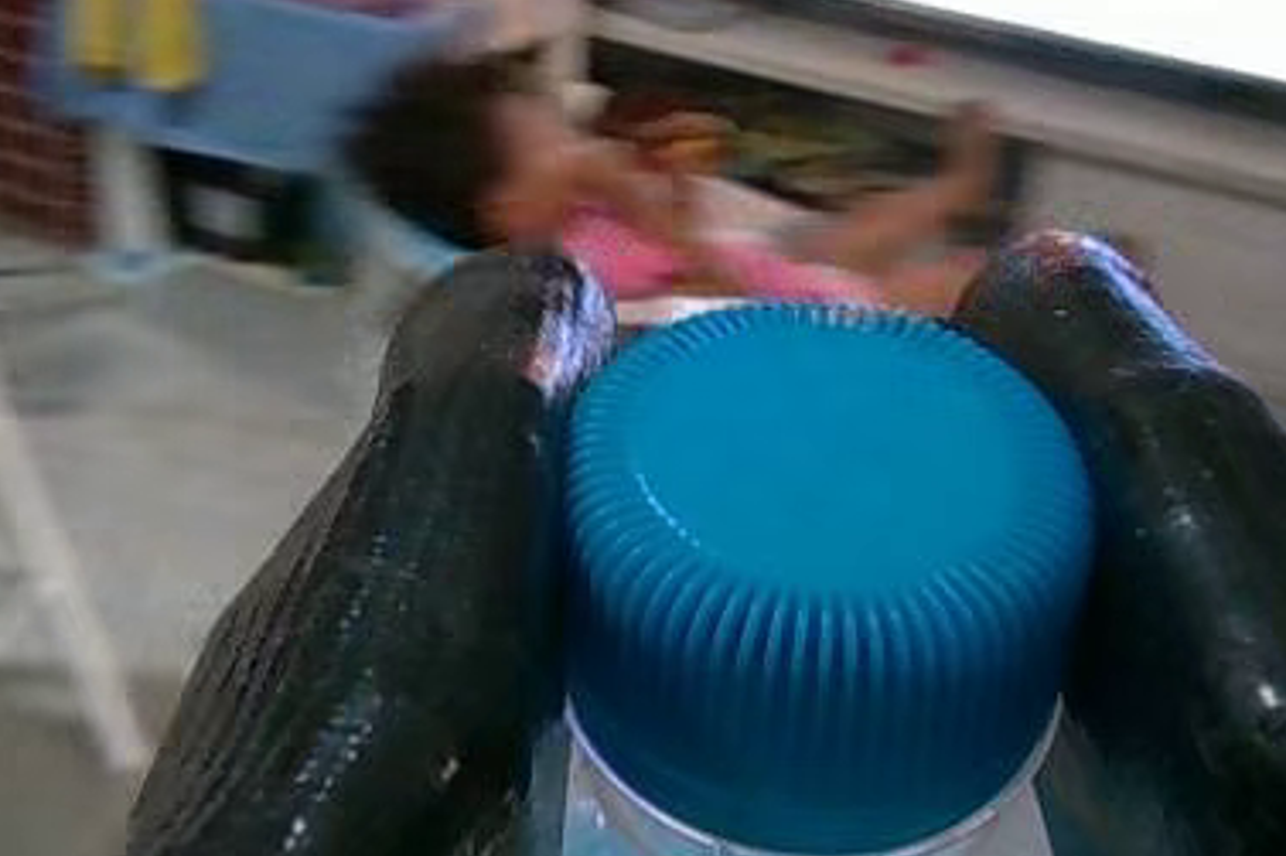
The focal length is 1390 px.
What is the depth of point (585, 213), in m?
1.265
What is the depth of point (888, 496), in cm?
7.3
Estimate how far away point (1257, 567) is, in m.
0.064
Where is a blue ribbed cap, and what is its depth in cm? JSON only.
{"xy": [827, 547], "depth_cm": 7.0}
